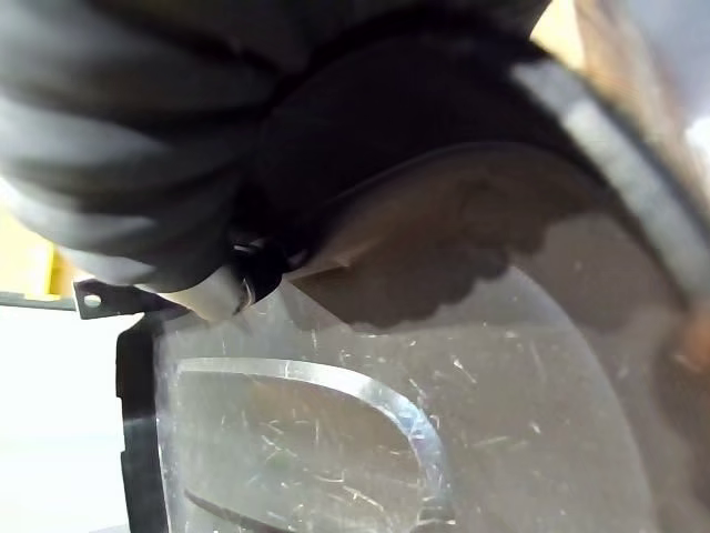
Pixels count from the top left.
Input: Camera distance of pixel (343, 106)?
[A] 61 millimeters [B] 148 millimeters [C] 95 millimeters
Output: C
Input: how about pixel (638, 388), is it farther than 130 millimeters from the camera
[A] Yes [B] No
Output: B
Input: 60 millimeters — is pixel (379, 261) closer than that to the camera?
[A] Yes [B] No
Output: B
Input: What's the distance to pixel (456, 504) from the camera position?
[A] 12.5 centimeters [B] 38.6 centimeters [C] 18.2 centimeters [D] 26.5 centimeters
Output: A
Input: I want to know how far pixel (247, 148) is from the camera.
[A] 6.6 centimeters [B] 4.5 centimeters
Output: A
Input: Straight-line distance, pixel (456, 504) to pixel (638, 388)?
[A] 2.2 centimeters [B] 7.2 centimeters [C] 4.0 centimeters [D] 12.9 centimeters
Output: B
